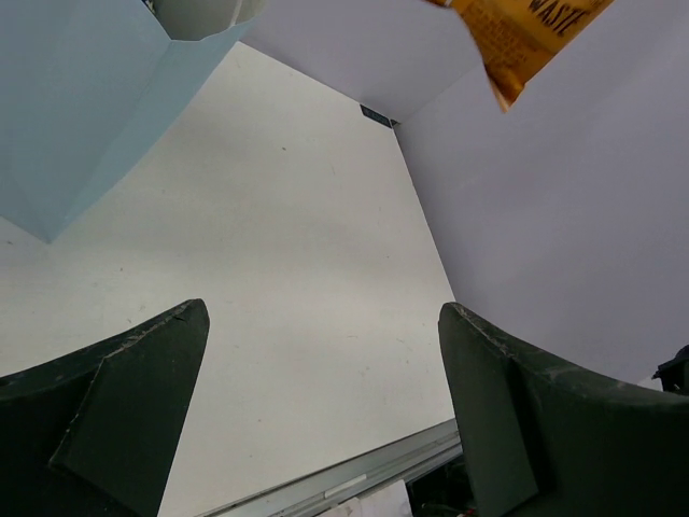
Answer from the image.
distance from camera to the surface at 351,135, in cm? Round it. 88 centimeters
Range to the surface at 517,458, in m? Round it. 0.08 meters
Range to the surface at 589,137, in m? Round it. 0.79 meters
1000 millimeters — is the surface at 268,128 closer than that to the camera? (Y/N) Y
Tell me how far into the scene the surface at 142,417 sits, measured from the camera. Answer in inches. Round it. 4 inches
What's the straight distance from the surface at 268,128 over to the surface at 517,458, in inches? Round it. 27 inches
